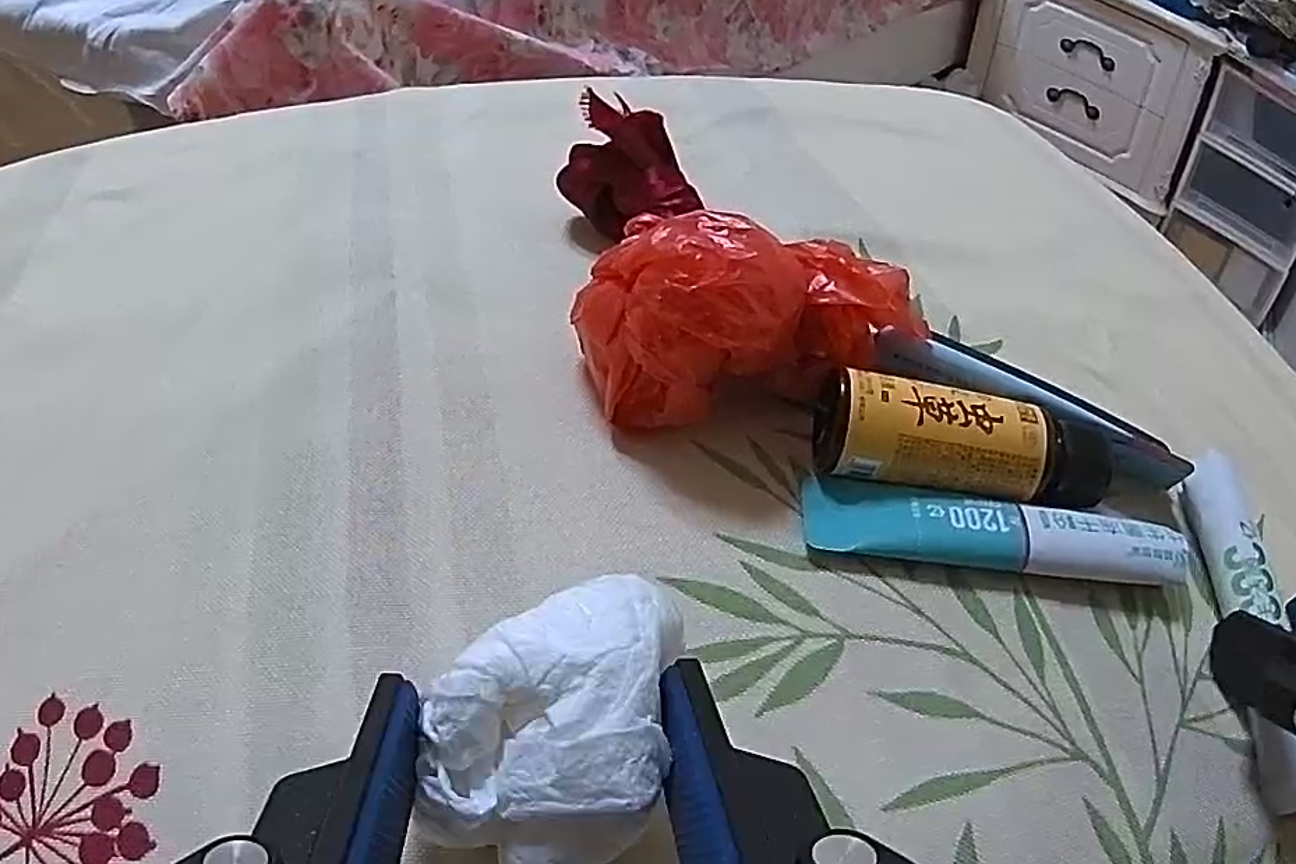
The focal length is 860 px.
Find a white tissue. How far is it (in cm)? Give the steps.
Pixel: (543, 754)
Edge pixels: (421, 716), (667, 745)
Apparent size = √((667 - 421)² + (745 - 716)²) = 248 px
Actual size ≈ 3.2 cm
Depth = focal length × actual size / apparent size = 860 × 3.2 / 248 = 11.1 cm
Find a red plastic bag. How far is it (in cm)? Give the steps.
Pixel: (691, 300)
Edge pixels: (715, 212), (763, 377)
Apparent size = √((763 - 715)² + (377 - 212)²) = 172 px
Actual size ≈ 3.6 cm
Depth = focal length × actual size / apparent size = 860 × 3.6 / 172 = 18.0 cm
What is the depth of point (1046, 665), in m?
0.149
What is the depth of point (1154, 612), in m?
0.157
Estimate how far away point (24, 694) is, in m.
0.141
